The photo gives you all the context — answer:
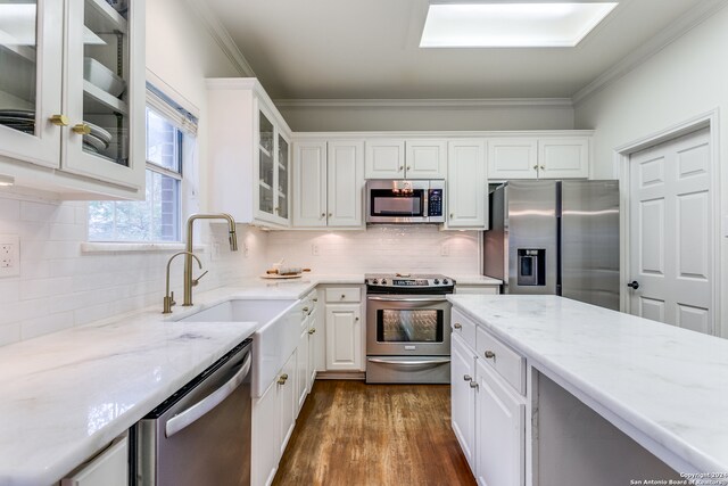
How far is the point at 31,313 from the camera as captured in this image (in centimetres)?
112

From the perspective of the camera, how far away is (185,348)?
99cm

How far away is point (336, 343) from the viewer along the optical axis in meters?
3.06

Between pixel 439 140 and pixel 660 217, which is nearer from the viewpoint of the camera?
pixel 660 217

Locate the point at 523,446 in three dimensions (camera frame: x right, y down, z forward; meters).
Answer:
(0.53, 0.67, 1.12)

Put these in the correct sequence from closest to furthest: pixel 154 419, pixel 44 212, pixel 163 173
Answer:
pixel 154 419 → pixel 44 212 → pixel 163 173

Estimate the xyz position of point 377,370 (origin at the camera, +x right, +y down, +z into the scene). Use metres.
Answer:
(0.12, 1.13, 2.99)

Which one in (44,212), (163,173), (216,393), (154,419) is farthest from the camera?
(163,173)

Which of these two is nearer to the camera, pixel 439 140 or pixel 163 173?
pixel 163 173

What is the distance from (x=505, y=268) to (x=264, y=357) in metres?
2.30

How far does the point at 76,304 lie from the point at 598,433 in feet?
6.19

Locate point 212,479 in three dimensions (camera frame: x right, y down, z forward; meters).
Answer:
(-0.44, 0.69, 0.98)

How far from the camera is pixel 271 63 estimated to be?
2910 mm

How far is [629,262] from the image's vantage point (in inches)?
114

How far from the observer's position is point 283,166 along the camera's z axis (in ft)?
10.2

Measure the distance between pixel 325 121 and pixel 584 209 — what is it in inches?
105

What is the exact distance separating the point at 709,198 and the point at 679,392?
2.24m

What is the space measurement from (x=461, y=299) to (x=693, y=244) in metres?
1.80

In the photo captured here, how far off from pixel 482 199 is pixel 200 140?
250cm

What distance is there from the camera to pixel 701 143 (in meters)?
2.27

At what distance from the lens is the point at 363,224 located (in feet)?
11.1

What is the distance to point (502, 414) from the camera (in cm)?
129

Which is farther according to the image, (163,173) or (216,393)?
(163,173)
